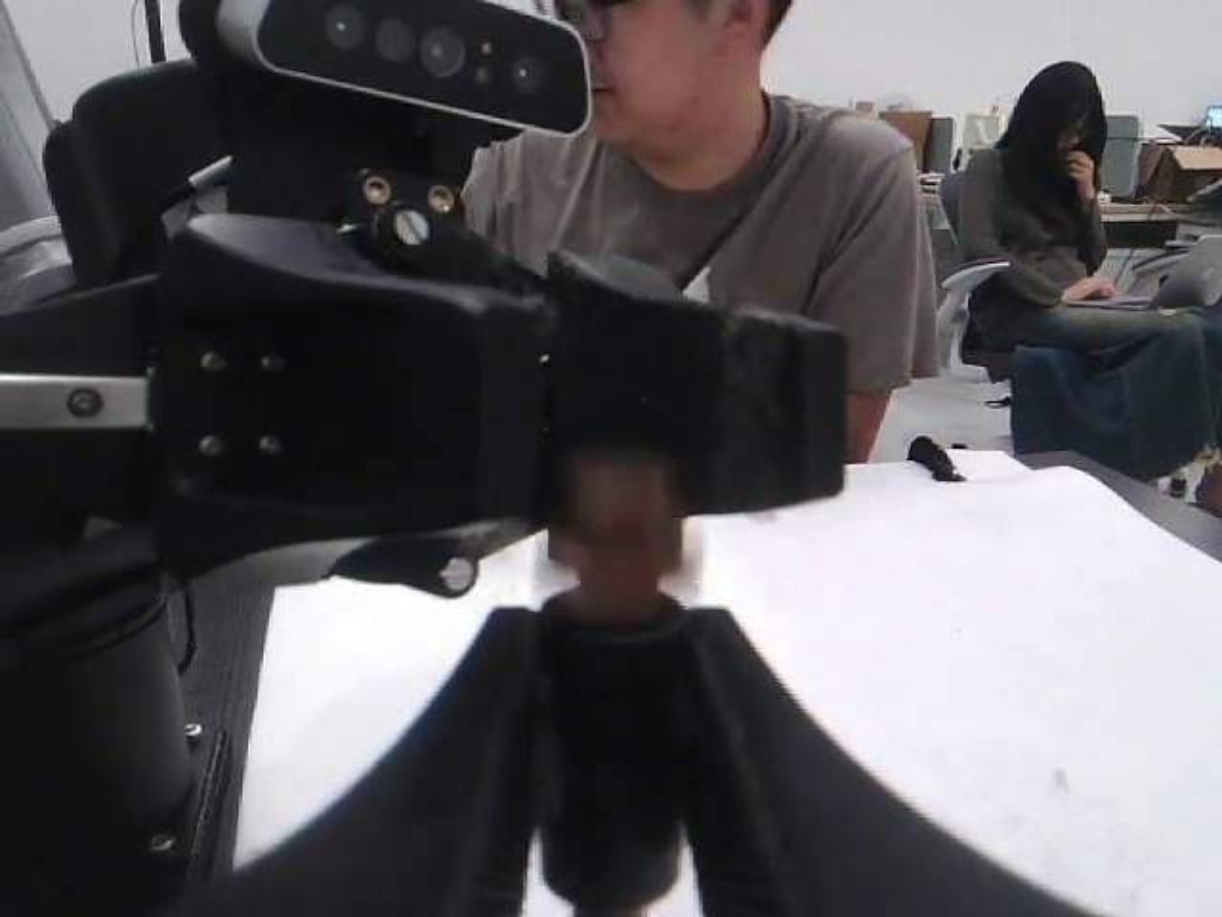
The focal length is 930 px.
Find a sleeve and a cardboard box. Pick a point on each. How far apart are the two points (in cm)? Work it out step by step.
Sleeve: at (875, 291), depth ≈ 69.8 cm
Cardboard box: at (1177, 172), depth ≈ 342.4 cm
Offset in the image plane ≈ 201.9 cm
Depth offset = 342.4 - 69.8 = 272.6 cm
Total distance = √(offset in the image plane² + depth offset²) = √(201.9² + 272.6²) = 339.2 cm
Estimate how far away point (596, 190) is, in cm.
71.9
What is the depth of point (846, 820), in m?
0.07
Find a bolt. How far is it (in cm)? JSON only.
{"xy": [409, 224], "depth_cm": 17.7}
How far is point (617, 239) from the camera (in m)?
0.73
